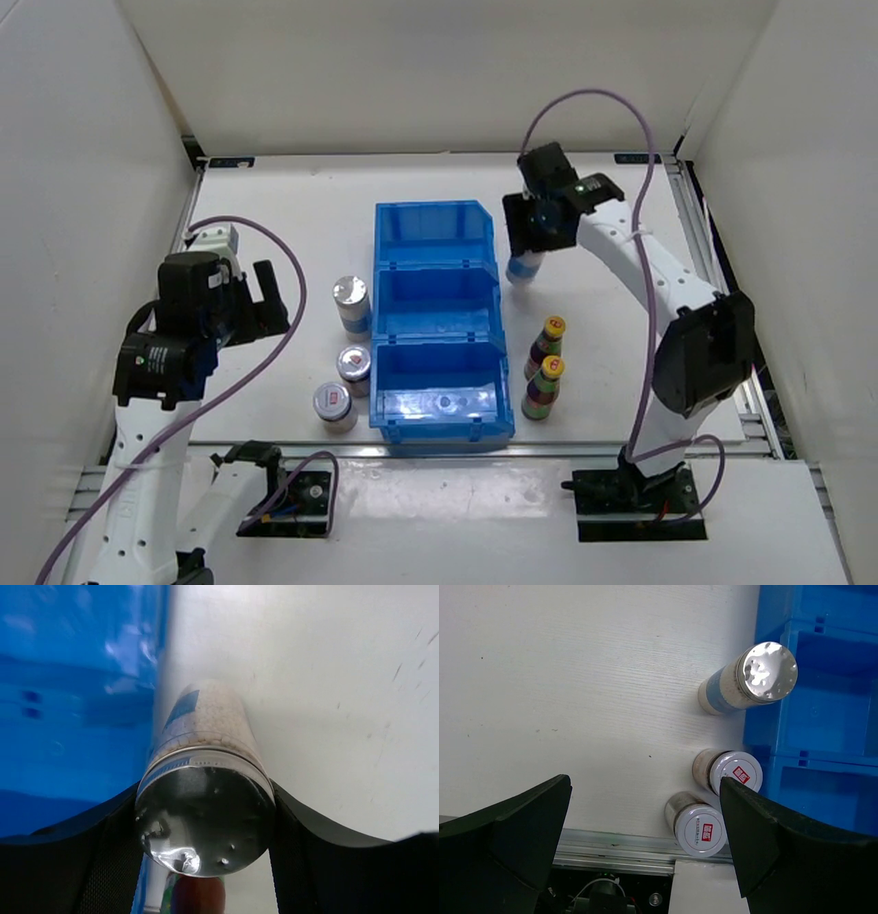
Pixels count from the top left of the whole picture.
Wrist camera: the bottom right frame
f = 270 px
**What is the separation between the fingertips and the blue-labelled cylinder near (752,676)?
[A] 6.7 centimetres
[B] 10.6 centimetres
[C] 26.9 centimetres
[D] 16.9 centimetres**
[D] 16.9 centimetres

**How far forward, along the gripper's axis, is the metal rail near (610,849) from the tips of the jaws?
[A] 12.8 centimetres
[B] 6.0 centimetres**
[B] 6.0 centimetres

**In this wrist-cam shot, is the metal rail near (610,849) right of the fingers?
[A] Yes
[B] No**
[B] No

